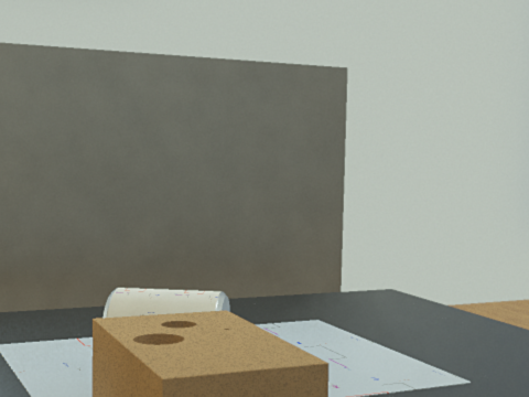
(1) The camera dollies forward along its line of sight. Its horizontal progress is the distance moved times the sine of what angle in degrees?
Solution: 86
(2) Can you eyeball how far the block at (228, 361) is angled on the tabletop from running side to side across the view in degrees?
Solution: 67
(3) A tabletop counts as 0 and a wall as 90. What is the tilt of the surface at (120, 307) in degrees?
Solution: 48
